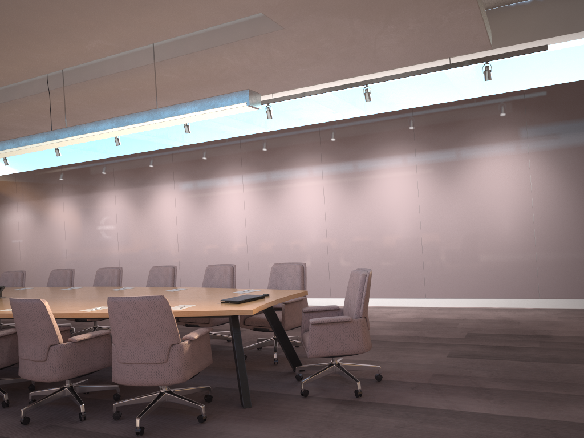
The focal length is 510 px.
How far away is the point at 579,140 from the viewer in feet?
22.1

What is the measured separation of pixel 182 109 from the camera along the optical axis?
4561 millimetres

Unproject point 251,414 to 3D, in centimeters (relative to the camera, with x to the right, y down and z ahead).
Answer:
(-30, 143, 371)

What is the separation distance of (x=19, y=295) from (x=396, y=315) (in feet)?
16.1

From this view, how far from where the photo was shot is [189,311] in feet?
13.0

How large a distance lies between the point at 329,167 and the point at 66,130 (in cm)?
430

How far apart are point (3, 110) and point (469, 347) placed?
20.7 feet

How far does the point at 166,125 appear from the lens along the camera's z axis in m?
4.81

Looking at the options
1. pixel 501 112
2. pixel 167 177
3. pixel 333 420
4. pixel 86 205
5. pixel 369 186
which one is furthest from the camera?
pixel 86 205

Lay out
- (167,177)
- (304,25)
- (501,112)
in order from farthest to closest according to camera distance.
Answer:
(167,177)
(501,112)
(304,25)

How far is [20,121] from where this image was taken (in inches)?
283

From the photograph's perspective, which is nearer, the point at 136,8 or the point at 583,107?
the point at 136,8

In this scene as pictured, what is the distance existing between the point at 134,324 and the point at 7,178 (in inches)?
408

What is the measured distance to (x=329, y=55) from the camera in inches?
205

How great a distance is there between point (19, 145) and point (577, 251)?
7051 millimetres

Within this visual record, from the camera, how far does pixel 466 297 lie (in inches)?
292

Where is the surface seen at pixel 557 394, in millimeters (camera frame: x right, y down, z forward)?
(1938, 1284, 3692)

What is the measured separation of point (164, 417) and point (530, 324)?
441 centimetres

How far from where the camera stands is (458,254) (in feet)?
24.5

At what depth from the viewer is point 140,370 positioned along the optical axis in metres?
3.51

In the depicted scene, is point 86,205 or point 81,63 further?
point 86,205

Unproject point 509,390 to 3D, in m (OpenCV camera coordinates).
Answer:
(1.65, 1.31, 3.84)

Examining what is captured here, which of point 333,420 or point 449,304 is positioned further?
point 449,304
